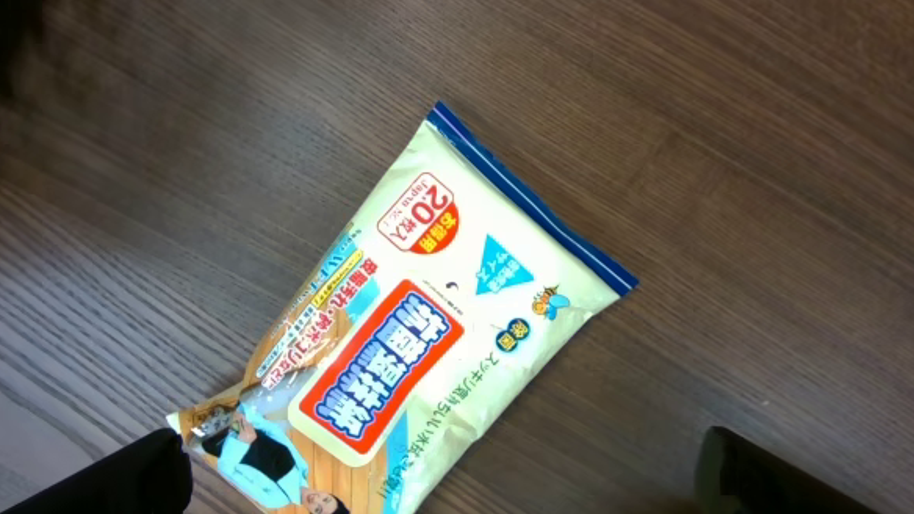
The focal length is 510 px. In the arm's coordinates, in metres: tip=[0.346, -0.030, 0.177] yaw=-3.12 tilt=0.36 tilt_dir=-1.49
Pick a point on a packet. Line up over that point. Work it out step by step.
Packet: at (428, 331)
Spot straight below the gripper: (445, 313)
Offset right in the picture: about -0.009 m
Offset up in the picture: about -0.009 m
Picture right, in the arm's axes = (cos(yaw), sin(yaw)) = (cos(-3.12), sin(-3.12)) = (-1.000, -0.022)
Picture up, in the arm's axes = (-sin(yaw), cos(yaw)) = (0.022, -1.000)
Move = offset right * picture right + offset up * picture up = -0.009 * (-1.000, -0.022) + (-0.009) * (0.022, -1.000) = (0.009, 0.009) m
New position = tip + move = (0.346, -0.030) + (0.009, 0.009) = (0.355, -0.021) m
Length of the move = sqrt(0.009^2 + 0.009^2) = 0.013 m
Lined up before the move (within 0.02 m)? 0.013 < 0.02, so yes
